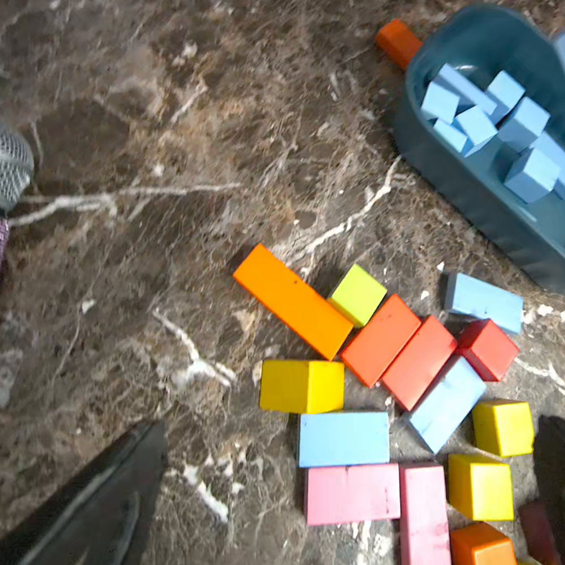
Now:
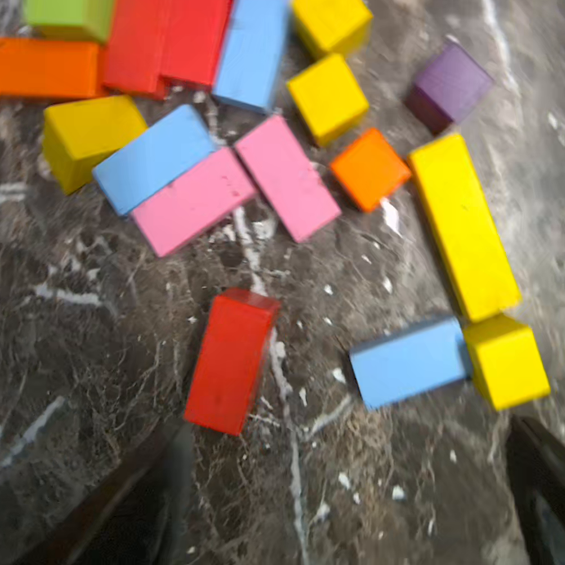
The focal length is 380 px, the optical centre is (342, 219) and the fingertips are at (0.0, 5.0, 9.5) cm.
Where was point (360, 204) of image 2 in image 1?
out of view
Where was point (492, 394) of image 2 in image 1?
out of view
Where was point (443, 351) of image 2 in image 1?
out of view
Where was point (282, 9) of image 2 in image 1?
[476, 394]
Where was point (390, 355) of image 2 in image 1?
out of view
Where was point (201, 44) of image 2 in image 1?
[415, 376]
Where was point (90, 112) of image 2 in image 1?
[326, 372]
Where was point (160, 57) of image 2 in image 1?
[386, 365]
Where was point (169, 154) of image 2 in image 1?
[358, 443]
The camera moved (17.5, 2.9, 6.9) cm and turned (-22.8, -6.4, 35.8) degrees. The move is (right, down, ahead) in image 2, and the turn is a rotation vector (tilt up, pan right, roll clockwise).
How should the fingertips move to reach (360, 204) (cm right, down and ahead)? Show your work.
Match in image 1: out of view, so can't triangulate
Depth ≈ 18.5 cm
Right of the camera = (x − centre x) × depth / focal length = (360 − 342) × 18.5 / 380 = 0.9 cm
Down from the camera = (y − centre y) × depth / focal length = (204 − 219) × 18.5 / 380 = -0.7 cm
From the fingertips = (right, down, depth) − fingertips = (0.9, -0.7, 18.5) − (0.0, 5.0, 9.5) = (0.9, -5.7, 9.0) cm
Between the fingers? no
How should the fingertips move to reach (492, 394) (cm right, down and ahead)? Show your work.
Match in image 1: out of view, so can't triangulate
Depth ≈ 18.2 cm
Right of the camera ≈ 7.2 cm
Down from the camera ≈ 7.8 cm
From the fingertips = (right, down, depth) − fingertips = (7.2, 7.8, 18.2) − (0.0, 5.0, 9.5) = (7.2, 2.8, 8.7) cm
Between the fingers? no
